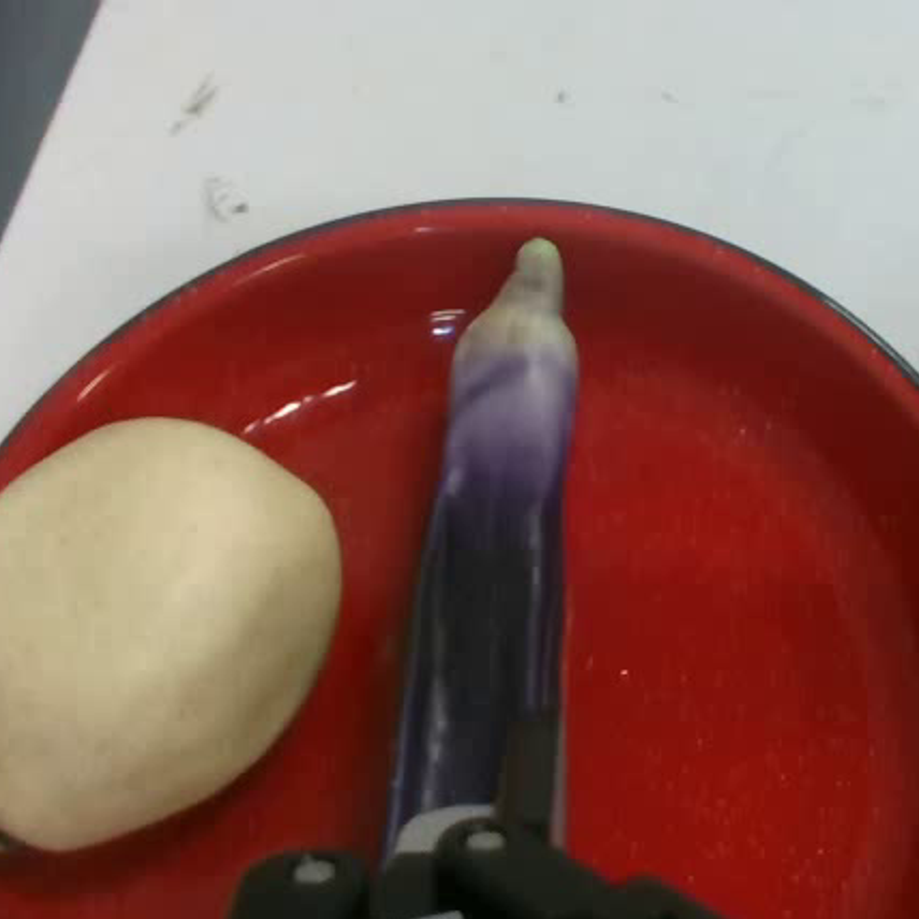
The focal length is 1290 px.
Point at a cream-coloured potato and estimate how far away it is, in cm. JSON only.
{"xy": [129, 623], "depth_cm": 24.6}
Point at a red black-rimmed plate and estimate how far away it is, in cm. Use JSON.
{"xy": [799, 647], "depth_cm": 30.3}
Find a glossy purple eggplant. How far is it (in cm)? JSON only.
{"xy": [488, 623], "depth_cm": 27.6}
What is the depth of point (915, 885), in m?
0.27
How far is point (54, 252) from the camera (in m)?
0.36
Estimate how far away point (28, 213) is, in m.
0.37
